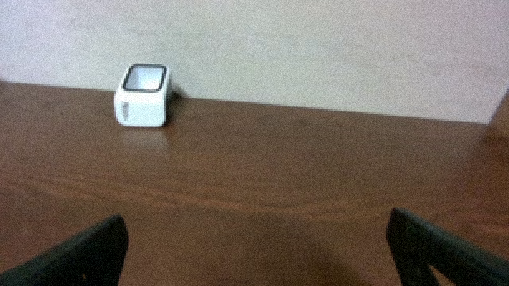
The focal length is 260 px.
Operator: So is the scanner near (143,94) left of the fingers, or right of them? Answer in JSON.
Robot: {"value": "left"}
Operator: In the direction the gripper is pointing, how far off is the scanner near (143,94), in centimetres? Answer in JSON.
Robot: {"value_cm": 36.8}
